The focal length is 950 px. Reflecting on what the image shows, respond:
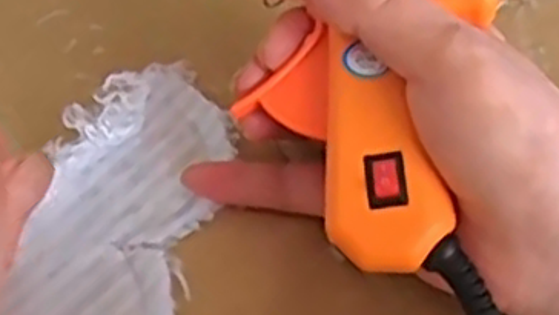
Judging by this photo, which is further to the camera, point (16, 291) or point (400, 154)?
point (16, 291)

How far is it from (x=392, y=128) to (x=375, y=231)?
2.9 centimetres

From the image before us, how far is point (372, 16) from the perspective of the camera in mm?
254

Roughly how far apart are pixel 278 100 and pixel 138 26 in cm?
9.9

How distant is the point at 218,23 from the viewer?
1.147 ft

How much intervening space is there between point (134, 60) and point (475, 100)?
14.9 centimetres

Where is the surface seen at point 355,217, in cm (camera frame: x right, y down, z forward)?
(2.1, 1.6, 26.1)

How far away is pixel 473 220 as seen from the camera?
26.0 cm

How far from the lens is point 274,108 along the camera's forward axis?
0.280 metres

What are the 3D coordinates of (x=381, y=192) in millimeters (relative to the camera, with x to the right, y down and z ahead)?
(28, 10, 259)

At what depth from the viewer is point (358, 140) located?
0.870 ft

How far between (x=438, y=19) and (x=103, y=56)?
14.7 centimetres

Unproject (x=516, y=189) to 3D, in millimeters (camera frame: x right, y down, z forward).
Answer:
(63, 9, 248)

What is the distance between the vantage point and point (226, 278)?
292 mm

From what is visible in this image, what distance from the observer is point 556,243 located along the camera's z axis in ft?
0.819

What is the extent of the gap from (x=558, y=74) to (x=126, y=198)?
168 millimetres

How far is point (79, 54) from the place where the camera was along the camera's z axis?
13.93 inches

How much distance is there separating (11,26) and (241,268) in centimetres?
14.0

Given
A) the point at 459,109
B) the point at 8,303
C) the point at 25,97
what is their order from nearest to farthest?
1. the point at 459,109
2. the point at 8,303
3. the point at 25,97

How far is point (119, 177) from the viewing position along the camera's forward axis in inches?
12.47

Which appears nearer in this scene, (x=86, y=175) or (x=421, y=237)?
(x=421, y=237)

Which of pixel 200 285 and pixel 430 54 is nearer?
pixel 430 54

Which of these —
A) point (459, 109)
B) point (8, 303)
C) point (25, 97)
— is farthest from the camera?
point (25, 97)
